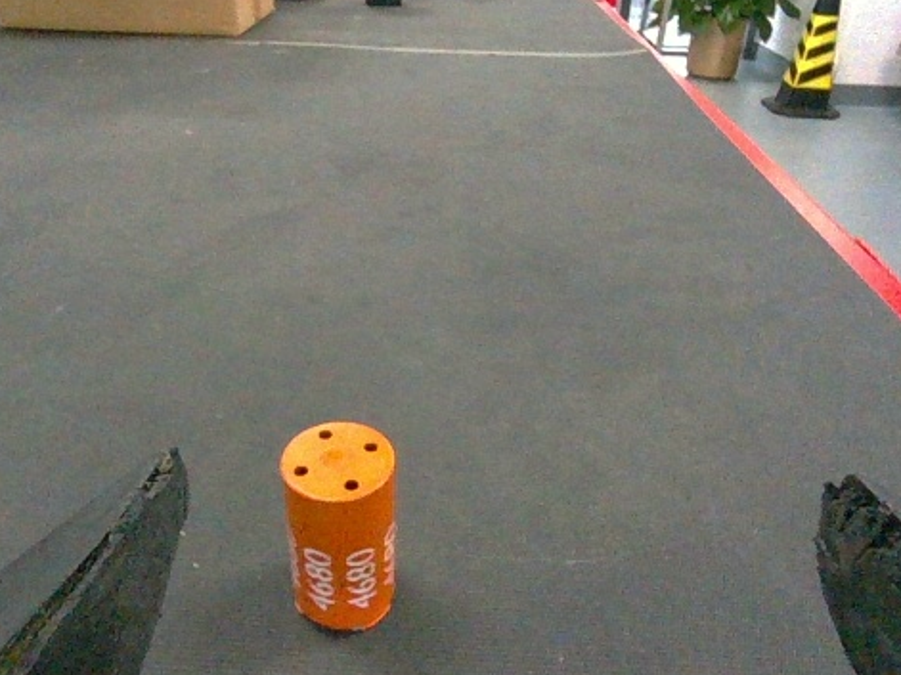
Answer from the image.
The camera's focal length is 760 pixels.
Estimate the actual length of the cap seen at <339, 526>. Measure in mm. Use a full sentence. Tip to tip, the cap seen at <339, 526> measures about 90 millimeters.
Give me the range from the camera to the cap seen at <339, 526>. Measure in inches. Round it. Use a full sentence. The cap seen at <339, 526> has a depth from the camera of 11 inches.
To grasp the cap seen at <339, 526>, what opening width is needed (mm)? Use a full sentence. The real width of the cap seen at <339, 526> is roughly 44 millimeters.
